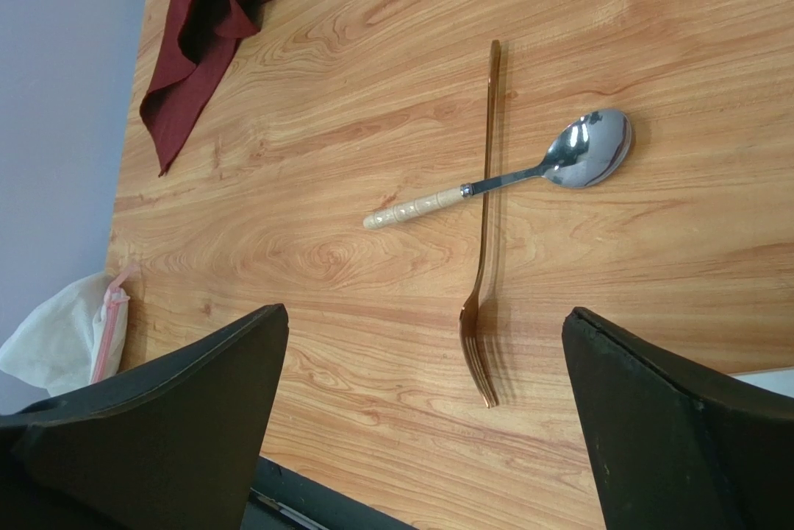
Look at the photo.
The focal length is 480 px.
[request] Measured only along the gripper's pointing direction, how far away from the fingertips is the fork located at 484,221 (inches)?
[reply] 4.5 inches ahead.
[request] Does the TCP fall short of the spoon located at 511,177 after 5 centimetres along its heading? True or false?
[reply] True
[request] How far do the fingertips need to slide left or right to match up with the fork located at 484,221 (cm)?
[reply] Just about 3.6 centimetres right.
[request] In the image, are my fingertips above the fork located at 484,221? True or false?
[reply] False.
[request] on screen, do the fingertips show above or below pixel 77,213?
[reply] The fingertips appear below pixel 77,213 in the 2D image.
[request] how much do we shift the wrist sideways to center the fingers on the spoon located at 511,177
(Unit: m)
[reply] Roughly 0.049 metres right for the spoon located at 511,177.
